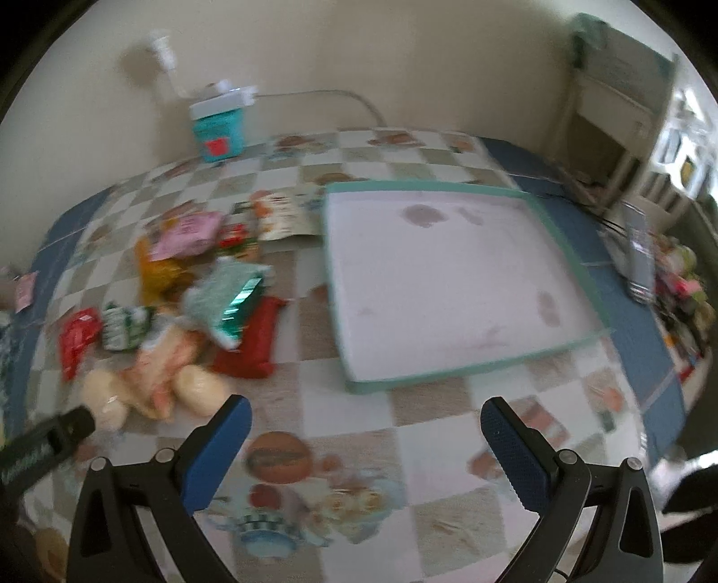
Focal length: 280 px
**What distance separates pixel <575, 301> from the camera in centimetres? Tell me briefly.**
The depth of pixel <575, 301> is 25.9 centimetres.

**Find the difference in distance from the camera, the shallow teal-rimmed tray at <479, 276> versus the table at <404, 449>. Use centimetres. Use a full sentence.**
Measured from the camera, the shallow teal-rimmed tray at <479, 276> sits behind the table at <404, 449> by 8.4 centimetres.

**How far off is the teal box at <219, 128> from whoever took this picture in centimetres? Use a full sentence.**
Looking through the camera, the teal box at <219, 128> is about 33.4 centimetres away.

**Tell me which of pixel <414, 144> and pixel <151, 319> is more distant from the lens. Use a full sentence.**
Between pixel <414, 144> and pixel <151, 319>, the greater distance from the camera belongs to pixel <414, 144>.

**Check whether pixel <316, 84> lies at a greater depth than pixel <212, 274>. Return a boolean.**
True

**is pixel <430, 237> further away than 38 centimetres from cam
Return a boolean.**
False

